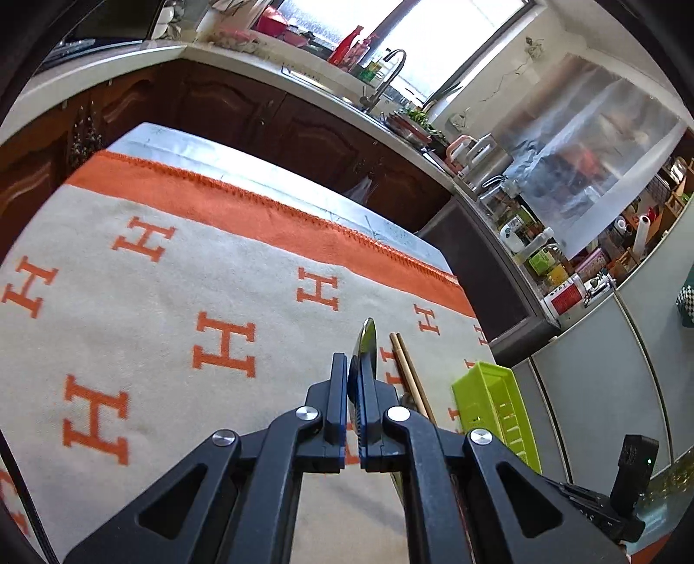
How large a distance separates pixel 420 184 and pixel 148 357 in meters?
1.009

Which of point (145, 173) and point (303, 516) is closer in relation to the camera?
point (303, 516)

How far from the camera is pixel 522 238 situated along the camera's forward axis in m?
0.883

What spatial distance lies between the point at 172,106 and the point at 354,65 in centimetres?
90.9

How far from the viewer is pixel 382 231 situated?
46.2 centimetres

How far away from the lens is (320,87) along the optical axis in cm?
95.2

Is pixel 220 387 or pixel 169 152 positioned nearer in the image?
pixel 220 387

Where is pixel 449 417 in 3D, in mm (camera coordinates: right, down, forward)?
(117, 138, 263)

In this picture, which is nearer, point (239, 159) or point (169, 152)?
point (169, 152)

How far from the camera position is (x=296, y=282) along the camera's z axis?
25.3 centimetres

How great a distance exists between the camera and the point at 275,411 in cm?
16.5

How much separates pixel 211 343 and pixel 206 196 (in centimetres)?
17.1

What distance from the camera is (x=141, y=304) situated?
14.7cm

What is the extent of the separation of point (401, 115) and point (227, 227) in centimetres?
100.6

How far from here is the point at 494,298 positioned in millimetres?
756

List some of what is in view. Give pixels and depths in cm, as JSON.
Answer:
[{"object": "steel spoon", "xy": [365, 347], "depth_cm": 12.2}]

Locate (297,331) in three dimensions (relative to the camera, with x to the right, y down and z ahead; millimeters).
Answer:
(-40, 30, 220)

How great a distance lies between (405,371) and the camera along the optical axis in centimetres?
25.6
